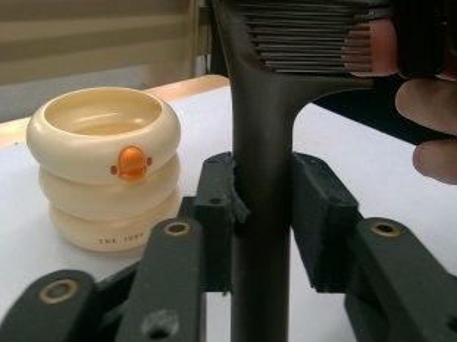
Looking at this photo, what's the depth of the orange knob? 20 cm
